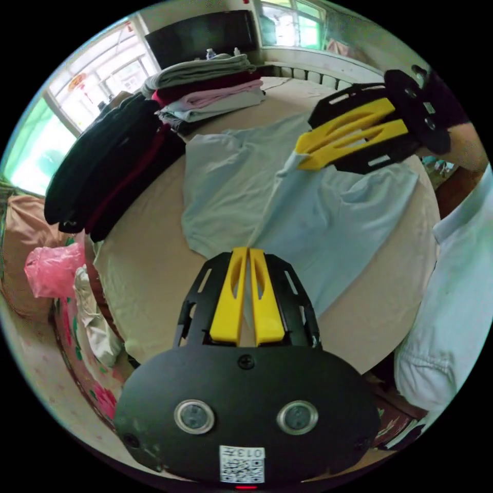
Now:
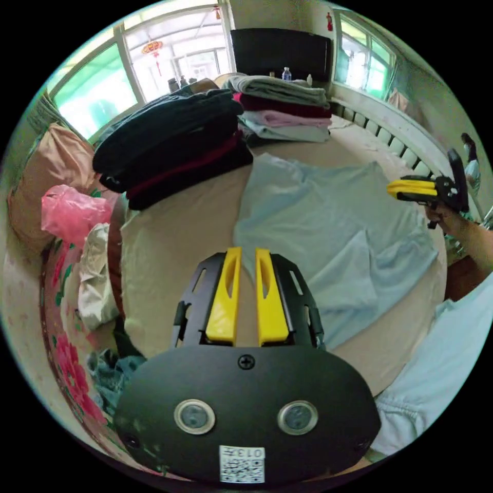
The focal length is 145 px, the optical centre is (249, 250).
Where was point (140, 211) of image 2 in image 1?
[104, 240]
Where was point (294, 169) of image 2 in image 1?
[228, 138]
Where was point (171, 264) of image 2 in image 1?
[140, 277]
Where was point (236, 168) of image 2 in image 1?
[174, 162]
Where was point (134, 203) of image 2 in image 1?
[96, 234]
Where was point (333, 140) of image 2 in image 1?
[269, 99]
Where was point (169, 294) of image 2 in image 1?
[148, 305]
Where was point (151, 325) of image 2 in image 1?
[145, 340]
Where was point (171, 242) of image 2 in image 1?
[135, 257]
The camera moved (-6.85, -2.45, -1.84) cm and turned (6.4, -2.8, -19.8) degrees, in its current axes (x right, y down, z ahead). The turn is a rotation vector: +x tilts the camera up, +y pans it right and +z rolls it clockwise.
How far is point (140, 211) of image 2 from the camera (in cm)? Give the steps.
Same point in image 1: (104, 240)
Lens distortion: too large to triangulate
Depth ≈ 35.9 cm
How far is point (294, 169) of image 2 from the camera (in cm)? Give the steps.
Same point in image 1: (228, 138)
Lens distortion: too large to triangulate
Depth ≈ 34.9 cm
